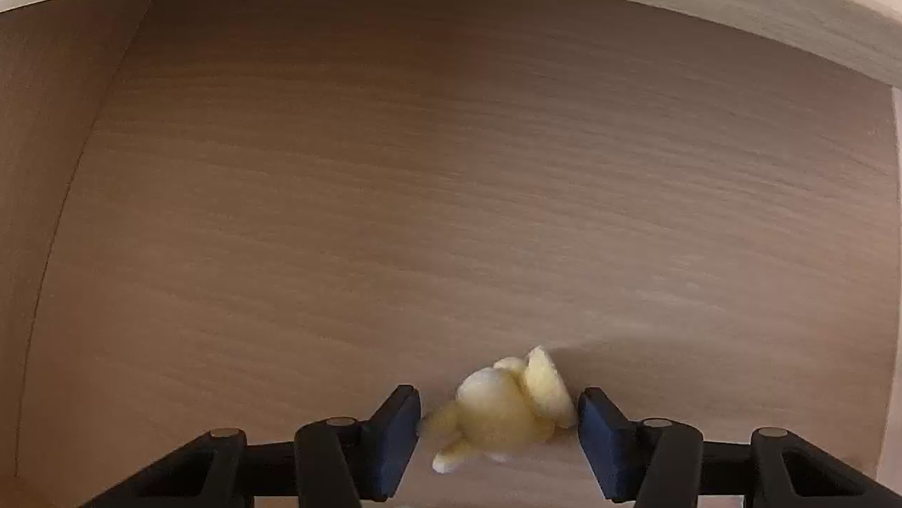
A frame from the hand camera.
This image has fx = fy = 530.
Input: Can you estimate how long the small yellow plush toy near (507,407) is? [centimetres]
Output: 3.8 cm
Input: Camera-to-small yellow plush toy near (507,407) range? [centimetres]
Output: 14.1 cm
